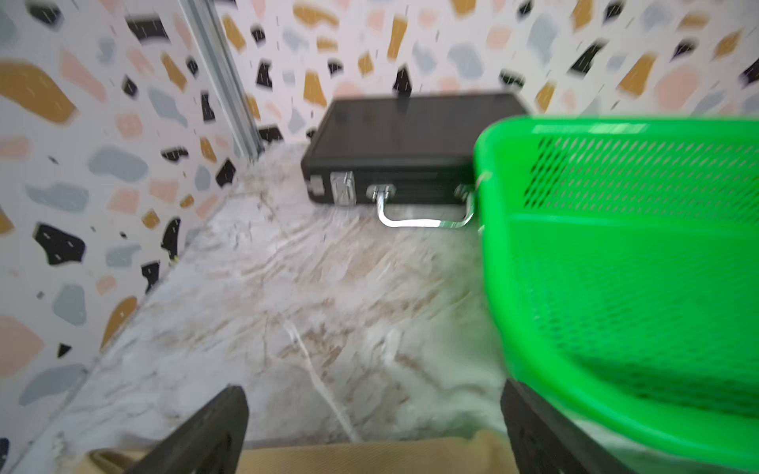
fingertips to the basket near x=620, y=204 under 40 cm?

Yes.

